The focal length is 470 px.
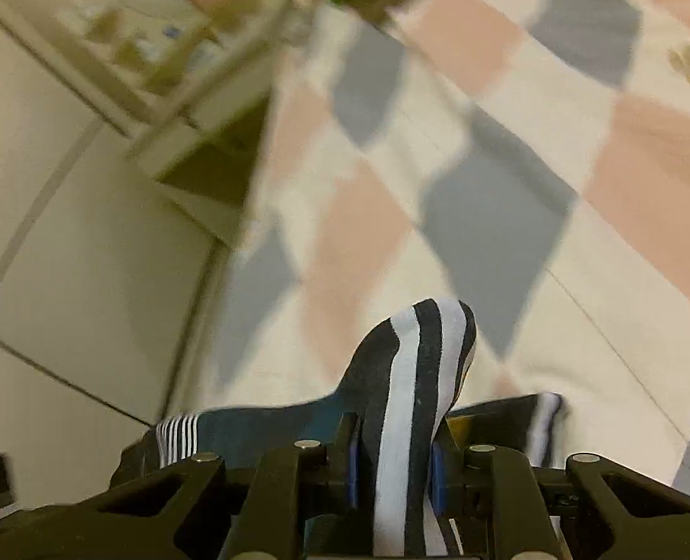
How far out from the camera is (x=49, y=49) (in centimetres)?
121.9

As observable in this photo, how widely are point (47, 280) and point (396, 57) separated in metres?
1.128

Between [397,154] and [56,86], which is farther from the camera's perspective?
[56,86]

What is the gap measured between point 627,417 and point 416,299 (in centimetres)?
16.3

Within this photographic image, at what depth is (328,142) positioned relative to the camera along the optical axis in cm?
52.6

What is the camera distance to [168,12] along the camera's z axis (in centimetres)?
122.1

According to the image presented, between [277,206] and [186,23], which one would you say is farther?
[186,23]

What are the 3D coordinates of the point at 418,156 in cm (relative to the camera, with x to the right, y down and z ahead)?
(6.2, -10.9, 40.3)

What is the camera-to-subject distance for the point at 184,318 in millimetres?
1537

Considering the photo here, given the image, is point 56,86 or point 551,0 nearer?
point 551,0

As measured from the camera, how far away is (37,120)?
1.209m

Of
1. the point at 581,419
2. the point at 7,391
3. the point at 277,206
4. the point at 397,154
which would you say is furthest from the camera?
the point at 7,391

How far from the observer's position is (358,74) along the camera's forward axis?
1.746 feet

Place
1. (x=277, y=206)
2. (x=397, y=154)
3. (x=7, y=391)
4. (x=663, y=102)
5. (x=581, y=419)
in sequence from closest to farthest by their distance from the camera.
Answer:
1. (x=581, y=419)
2. (x=663, y=102)
3. (x=397, y=154)
4. (x=277, y=206)
5. (x=7, y=391)

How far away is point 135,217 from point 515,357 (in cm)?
147.5

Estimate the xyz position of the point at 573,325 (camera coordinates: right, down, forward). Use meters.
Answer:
(0.131, 0.025, 0.249)

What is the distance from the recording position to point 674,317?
216 millimetres

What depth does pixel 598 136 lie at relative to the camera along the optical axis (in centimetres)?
31.7

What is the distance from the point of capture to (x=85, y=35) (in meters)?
1.178

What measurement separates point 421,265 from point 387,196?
9.2cm

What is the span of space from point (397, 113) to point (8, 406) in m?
1.108

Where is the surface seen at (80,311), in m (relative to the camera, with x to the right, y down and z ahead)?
(-0.764, 0.076, 1.207)

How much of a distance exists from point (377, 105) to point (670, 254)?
1.126 feet
